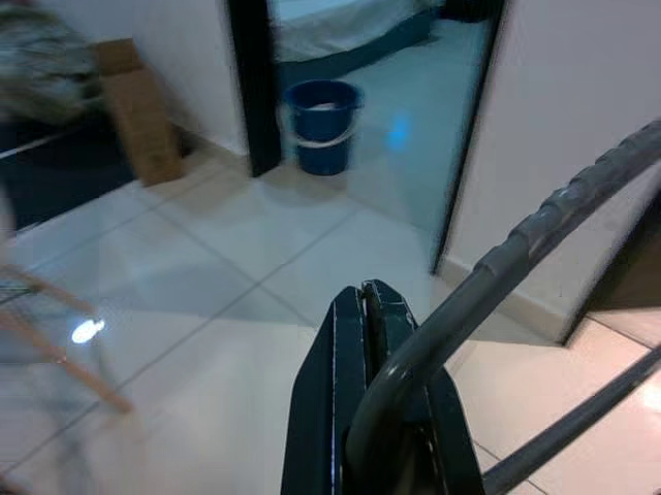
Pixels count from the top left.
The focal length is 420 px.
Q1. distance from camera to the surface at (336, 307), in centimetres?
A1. Maybe 8.9 centimetres.

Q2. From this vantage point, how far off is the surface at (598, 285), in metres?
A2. 0.906 metres from the camera.

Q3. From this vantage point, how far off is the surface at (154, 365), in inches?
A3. 39.6 inches or so.

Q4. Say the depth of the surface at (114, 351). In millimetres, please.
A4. 1035 millimetres, roughly.

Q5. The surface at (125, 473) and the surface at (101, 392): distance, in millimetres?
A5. Somewhere around 172 millimetres.

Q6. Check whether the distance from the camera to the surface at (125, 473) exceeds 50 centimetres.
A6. yes

